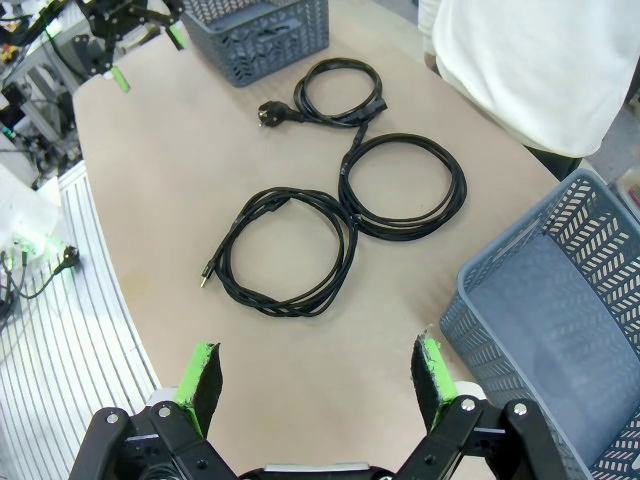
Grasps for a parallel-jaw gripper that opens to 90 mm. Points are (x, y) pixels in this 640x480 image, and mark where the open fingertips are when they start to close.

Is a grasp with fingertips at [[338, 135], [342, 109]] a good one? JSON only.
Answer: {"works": true}

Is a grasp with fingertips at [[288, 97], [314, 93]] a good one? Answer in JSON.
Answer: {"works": true}

